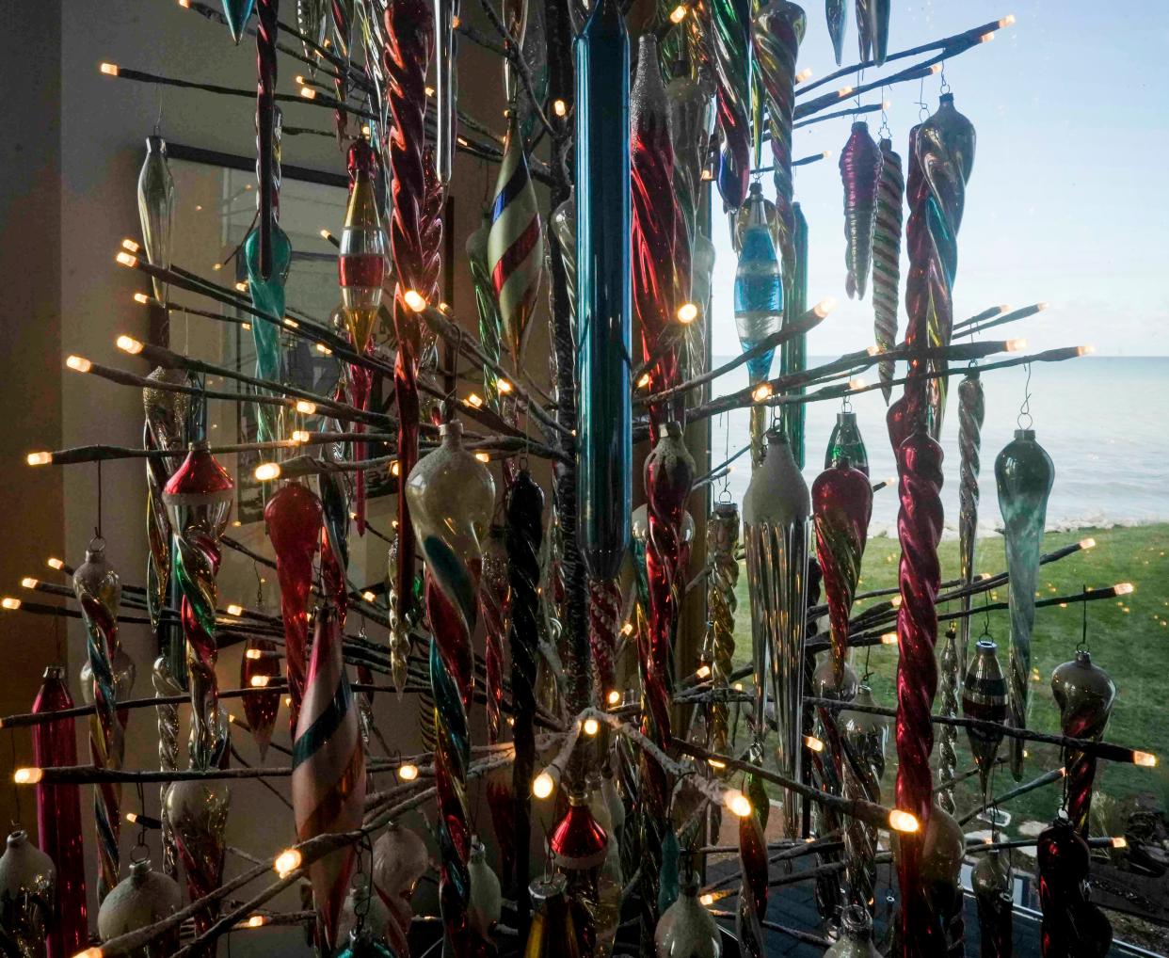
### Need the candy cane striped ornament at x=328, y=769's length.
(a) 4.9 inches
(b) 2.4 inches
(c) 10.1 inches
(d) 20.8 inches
a

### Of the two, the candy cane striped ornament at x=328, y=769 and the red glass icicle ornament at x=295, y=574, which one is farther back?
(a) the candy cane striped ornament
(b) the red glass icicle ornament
b

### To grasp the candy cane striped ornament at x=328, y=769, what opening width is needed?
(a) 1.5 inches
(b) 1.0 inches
b

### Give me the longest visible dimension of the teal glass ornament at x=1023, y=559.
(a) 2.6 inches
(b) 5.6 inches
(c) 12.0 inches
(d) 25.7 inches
b

